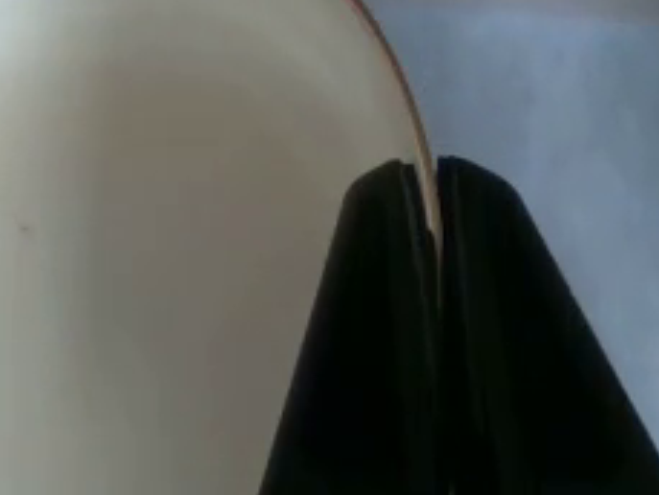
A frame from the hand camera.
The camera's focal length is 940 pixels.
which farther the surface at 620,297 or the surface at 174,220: surface at 620,297
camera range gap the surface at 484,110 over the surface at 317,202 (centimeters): 59.1
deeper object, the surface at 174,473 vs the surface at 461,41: surface at 461,41
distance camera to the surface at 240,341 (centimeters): 17.4
